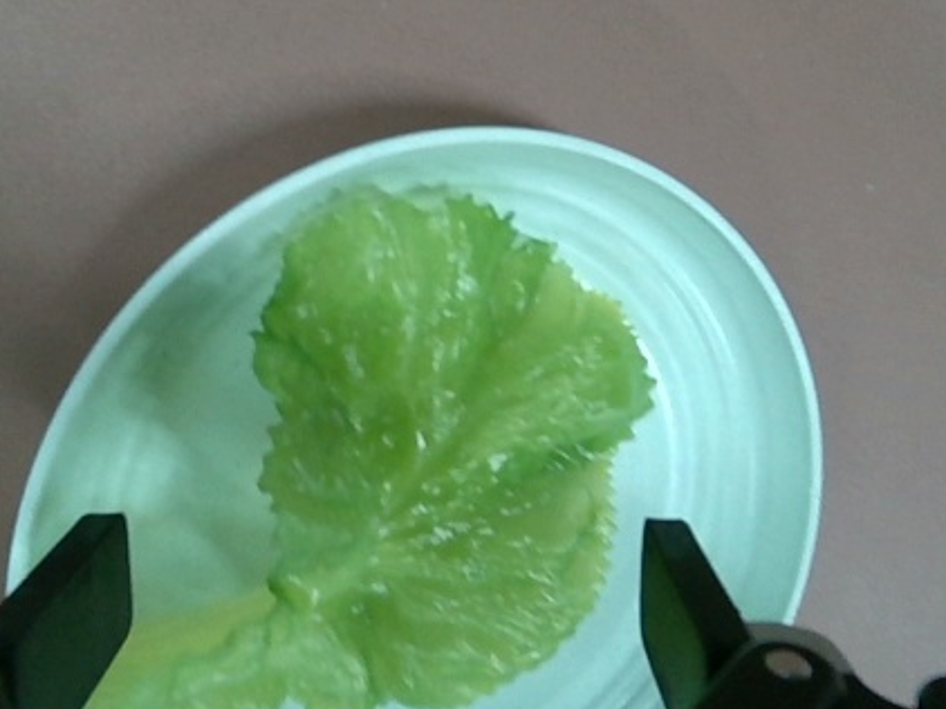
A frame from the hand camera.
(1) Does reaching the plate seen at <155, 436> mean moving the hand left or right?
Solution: Left
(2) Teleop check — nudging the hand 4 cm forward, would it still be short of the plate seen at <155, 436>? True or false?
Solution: False
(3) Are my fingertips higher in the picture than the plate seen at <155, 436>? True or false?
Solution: False
